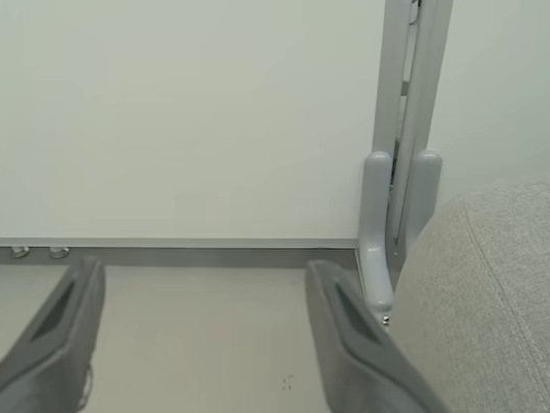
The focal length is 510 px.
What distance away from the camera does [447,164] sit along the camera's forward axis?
81.1 cm

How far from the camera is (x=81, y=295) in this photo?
91 millimetres

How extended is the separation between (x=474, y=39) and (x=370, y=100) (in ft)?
0.476

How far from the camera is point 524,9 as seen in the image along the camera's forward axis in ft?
2.284

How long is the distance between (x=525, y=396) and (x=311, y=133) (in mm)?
521

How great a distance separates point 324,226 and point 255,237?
0.118m

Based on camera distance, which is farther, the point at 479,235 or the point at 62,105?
the point at 62,105

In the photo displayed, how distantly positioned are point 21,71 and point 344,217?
1.847ft

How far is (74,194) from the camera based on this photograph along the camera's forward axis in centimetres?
84.5

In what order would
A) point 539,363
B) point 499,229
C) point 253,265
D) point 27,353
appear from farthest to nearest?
point 253,265 > point 499,229 > point 539,363 > point 27,353

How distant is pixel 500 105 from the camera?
0.762m

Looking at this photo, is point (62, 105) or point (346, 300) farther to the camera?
point (62, 105)

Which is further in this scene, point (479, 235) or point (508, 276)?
point (479, 235)

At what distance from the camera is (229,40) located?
2.345 ft

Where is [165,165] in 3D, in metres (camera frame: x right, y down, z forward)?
(-0.178, -0.067, 0.814)

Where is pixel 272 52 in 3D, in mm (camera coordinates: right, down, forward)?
(-5, -214, 724)

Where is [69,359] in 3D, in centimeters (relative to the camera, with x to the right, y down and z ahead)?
(-3.5, 2.6, 8.1)

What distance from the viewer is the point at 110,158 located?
2.650 ft

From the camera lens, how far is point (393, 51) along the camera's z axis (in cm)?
72.9

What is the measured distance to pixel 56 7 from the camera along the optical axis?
2.249ft

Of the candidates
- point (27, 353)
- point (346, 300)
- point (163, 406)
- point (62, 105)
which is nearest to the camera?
point (27, 353)

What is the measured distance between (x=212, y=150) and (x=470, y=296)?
0.484 meters

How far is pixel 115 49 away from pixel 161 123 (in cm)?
12.9
